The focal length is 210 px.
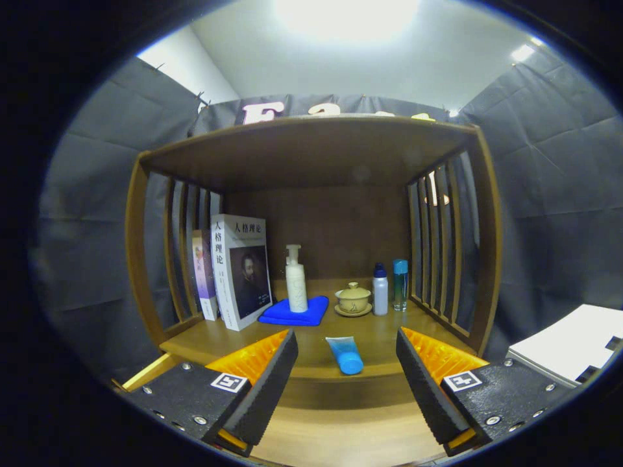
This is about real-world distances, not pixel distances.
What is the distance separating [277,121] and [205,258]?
352 millimetres

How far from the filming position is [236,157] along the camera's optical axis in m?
0.336

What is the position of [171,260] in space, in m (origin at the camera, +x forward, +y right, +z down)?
(0.359, -0.287, 0.057)

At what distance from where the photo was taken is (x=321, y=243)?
575mm

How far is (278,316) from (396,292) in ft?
0.909

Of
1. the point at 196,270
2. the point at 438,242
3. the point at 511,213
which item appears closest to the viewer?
the point at 438,242

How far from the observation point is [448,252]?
0.328 metres

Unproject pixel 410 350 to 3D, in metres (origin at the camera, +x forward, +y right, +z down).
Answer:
(0.096, 0.055, 0.079)

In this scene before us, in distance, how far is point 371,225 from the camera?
0.561 m

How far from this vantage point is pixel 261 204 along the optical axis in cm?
59.7

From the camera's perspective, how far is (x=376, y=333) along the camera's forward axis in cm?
34.4

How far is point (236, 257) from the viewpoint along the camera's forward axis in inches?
16.25

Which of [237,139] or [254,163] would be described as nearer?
[237,139]

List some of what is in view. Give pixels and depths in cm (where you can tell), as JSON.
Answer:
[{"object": "blue tube", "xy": [344, 353], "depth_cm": 24.3}, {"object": "wooden cabinet", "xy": [148, 259]}, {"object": "lidded tea cup", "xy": [353, 298], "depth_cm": 42.4}, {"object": "countertop", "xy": [372, 334], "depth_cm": 34.0}, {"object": "white pump bottle", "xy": [296, 280], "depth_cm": 47.1}, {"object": "blue bottle", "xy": [400, 283], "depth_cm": 44.4}]

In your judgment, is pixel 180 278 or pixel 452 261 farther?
pixel 180 278

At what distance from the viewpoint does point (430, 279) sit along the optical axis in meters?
0.389

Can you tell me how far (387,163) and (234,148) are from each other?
282 mm

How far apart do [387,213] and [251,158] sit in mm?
390
